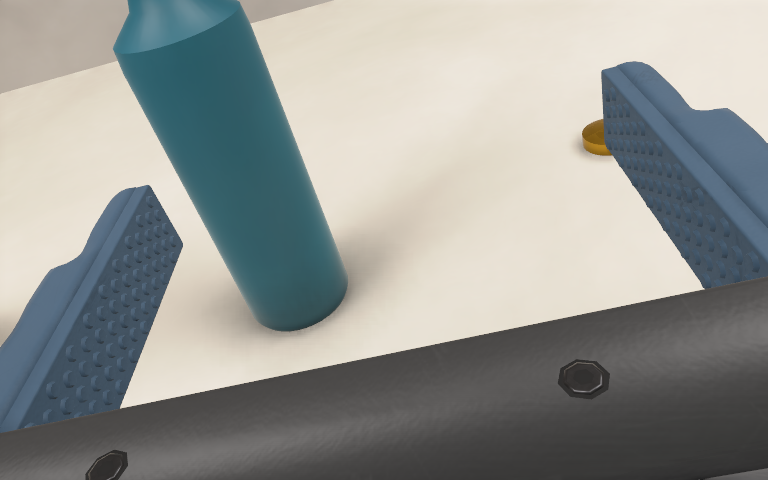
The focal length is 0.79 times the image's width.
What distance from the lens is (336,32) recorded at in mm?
747

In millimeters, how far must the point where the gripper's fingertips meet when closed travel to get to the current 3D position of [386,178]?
294

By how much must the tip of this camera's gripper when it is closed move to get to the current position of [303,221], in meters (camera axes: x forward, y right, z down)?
(0.157, -0.038, 0.010)

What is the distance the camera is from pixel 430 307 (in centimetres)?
32.7

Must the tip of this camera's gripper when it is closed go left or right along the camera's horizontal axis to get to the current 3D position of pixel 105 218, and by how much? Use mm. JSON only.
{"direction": "left", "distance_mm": 62}

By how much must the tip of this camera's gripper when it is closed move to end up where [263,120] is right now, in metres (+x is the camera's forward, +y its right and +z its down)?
(0.125, -0.052, -0.035)

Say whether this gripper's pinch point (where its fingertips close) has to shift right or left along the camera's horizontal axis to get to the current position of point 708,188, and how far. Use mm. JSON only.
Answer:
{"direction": "right", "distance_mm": 54}

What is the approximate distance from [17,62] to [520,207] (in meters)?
2.056

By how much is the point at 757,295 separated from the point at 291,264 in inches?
10.46

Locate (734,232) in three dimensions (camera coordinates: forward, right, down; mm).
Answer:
(90, 51, -1)

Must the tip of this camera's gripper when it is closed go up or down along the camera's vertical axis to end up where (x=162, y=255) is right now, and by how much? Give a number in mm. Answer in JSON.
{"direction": "down", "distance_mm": 23}

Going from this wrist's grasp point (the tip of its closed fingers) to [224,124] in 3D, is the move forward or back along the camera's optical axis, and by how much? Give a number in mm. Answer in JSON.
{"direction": "forward", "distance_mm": 113}

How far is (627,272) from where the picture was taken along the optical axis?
31.1cm

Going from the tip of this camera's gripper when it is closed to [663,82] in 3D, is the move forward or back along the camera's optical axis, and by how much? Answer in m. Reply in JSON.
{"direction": "back", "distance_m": 0.026}

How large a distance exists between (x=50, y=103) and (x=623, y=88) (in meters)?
0.868

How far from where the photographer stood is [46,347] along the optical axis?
0.108 metres

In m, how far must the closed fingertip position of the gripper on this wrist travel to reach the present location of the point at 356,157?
0.334

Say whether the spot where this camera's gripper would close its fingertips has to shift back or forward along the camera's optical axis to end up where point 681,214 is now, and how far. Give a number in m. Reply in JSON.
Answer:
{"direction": "back", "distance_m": 0.044}

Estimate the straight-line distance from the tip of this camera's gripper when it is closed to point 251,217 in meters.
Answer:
0.154

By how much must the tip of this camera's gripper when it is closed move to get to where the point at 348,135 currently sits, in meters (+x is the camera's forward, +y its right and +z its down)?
(0.364, -0.028, -0.069)
